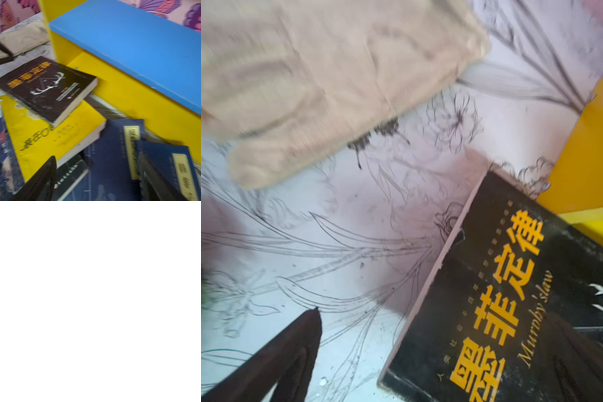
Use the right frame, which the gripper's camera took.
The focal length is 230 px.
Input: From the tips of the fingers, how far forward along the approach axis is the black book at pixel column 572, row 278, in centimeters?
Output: For the fingertips to be even with the black book at pixel column 572, row 278, the arm must advance 5.8 centimeters.
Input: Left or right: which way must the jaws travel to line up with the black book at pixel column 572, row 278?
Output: Horizontally, the black book at pixel column 572, row 278 is offset from the gripper to the right.
